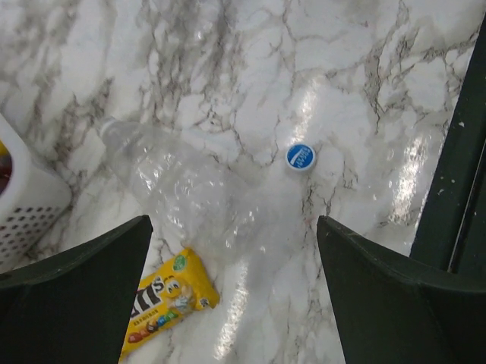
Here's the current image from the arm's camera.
**Question:** the bottle at (191,196) less than 8.1 cm from the end effector fingertips
**Answer:** no

**Question:** Robot, is the basket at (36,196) under 50 cm from your finger tips?
**Answer:** yes

